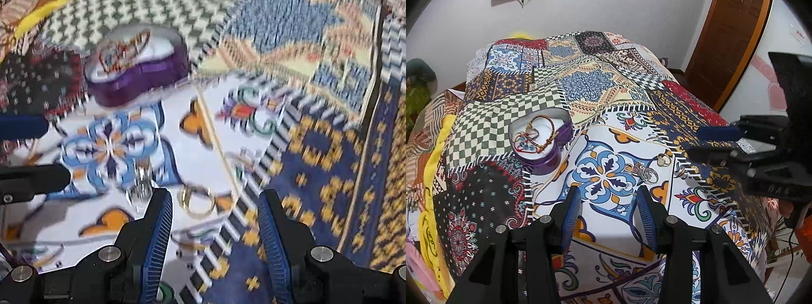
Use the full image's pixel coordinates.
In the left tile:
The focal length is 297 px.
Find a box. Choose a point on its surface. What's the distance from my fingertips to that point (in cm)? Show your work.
Where the fingertips would meet: pixel (213, 207), depth ≈ 12.9 cm
Box: pixel (137, 73), depth ≈ 25.7 cm
Forward = object depth − fingertip depth = 25.7 − 12.9 = 12.8 cm
Right of the fingertips ≈ -6.7 cm
Down from the fingertips ≈ -8.4 cm
Distance = √(forward² + right² + down²) = √(12.8² + (-6.7)² + (-8.4)²) = 16.7 cm
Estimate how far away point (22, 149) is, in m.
0.214
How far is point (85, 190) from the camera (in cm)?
17.3
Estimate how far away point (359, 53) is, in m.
0.256
